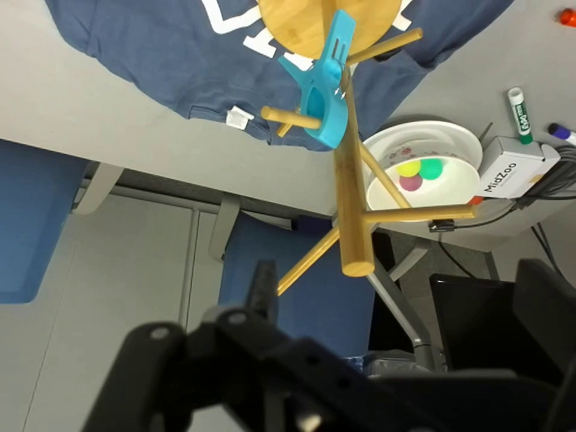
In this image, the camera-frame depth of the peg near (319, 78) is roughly 14.7 inches.
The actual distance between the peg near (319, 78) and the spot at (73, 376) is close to 66.2 inches.
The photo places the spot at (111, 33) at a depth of 21.6 inches.
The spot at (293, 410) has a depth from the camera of 3.9 inches.
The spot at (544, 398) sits 3.4 inches from the camera.
